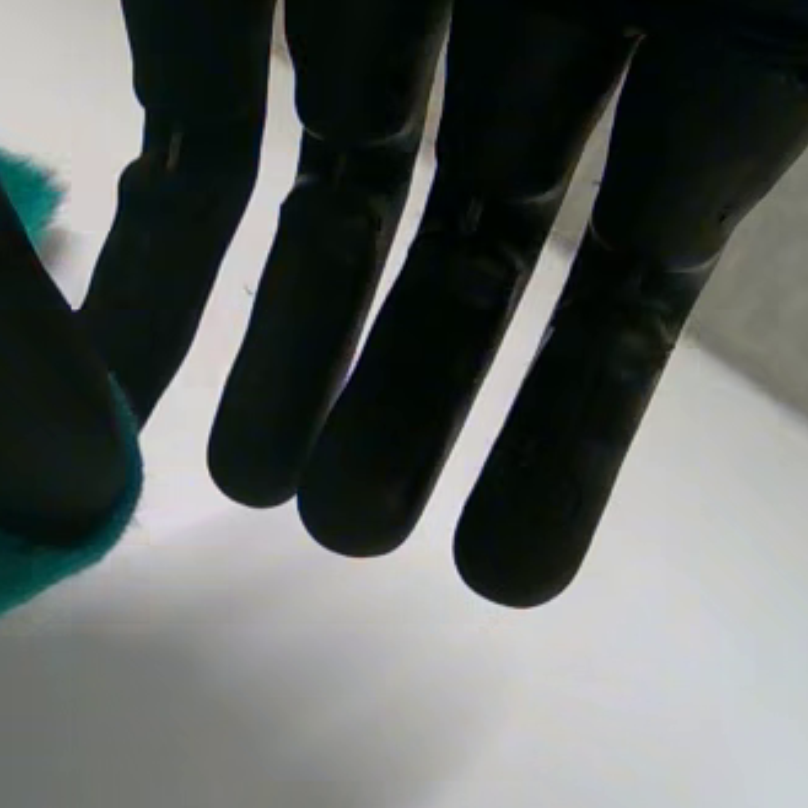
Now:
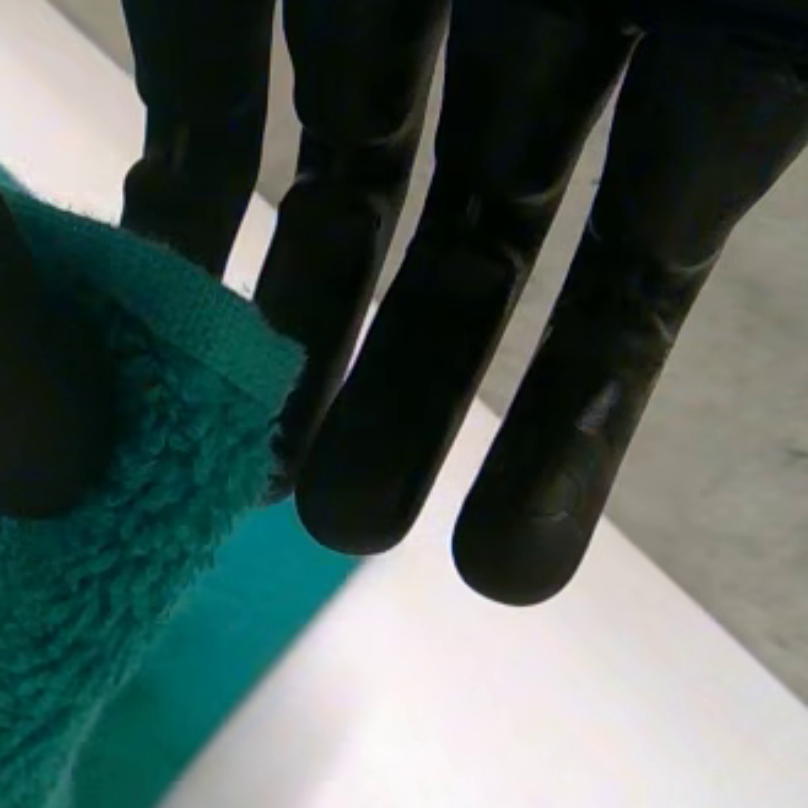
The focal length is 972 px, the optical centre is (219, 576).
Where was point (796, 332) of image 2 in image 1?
out of view
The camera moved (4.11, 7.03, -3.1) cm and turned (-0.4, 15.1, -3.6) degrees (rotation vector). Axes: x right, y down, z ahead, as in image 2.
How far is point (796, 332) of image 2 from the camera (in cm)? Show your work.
Same point in image 1: out of view, so can't triangulate
Estimated depth ≈ 56.8 cm
